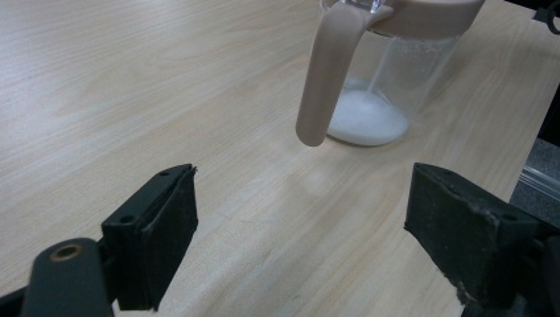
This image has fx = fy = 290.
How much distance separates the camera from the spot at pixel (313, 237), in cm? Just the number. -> 14.4
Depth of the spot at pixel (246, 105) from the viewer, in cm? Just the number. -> 20.5
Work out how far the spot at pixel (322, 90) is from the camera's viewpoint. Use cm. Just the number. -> 13.0
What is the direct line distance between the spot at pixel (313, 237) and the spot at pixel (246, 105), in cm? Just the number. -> 10.7
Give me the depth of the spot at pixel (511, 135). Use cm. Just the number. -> 21.0
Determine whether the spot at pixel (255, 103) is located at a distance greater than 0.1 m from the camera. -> yes
